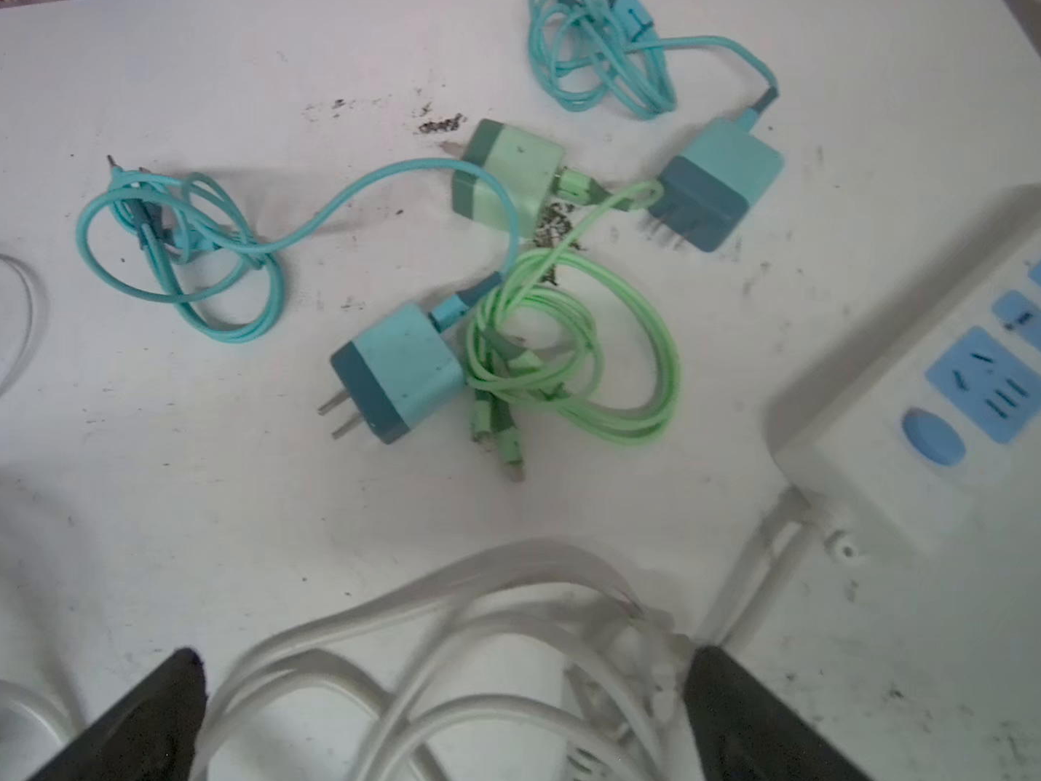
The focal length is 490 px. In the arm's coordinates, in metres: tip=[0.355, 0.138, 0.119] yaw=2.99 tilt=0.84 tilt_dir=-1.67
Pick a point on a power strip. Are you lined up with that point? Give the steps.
Power strip: at (997, 406)
Where the gripper would land, going straight down: (460, 631)
Gap right in the image ≈ 0.205 m
Gap up in the image ≈ 0.074 m
Image right, in the arm's axes = (cos(yaw), sin(yaw)) = (cos(2.99), sin(2.99)) = (-0.989, 0.151)
Image up, in the arm's axes = (-sin(yaw), cos(yaw)) = (-0.151, -0.989)
Move = gap right * image right + gap up * image up = 0.205 * (-0.989, 0.151) + 0.074 * (-0.151, -0.989) = (-0.214, -0.042) m
New position = tip + move = (0.355, 0.138) + (-0.214, -0.042) = (0.141, 0.096) m
Distance to move = sqrt((-0.214)^2 + (-0.042)^2) = 0.218 m
Lined up (within 0.02 m)? 0.218 >= 0.02, so no
